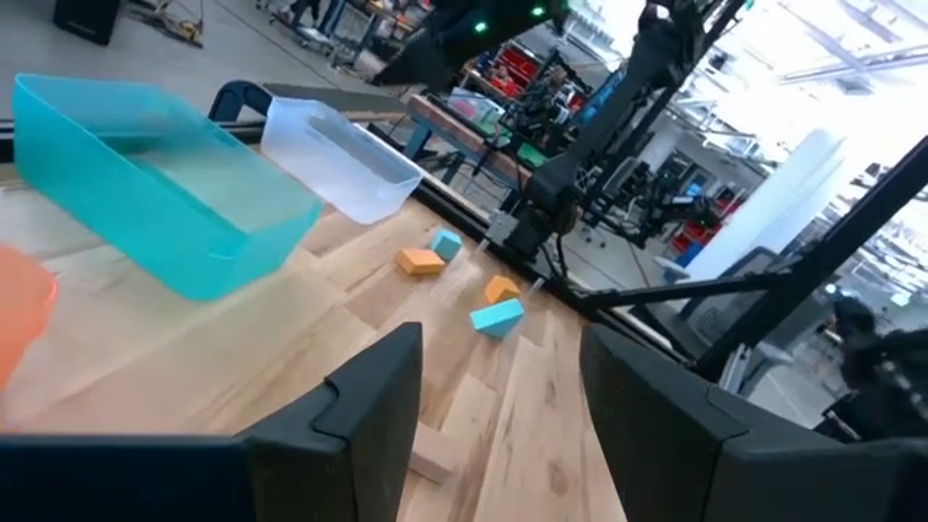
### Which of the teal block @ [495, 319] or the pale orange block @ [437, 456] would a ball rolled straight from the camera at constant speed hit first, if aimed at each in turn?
The pale orange block.

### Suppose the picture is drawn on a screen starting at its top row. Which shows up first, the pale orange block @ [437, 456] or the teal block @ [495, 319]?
The teal block.

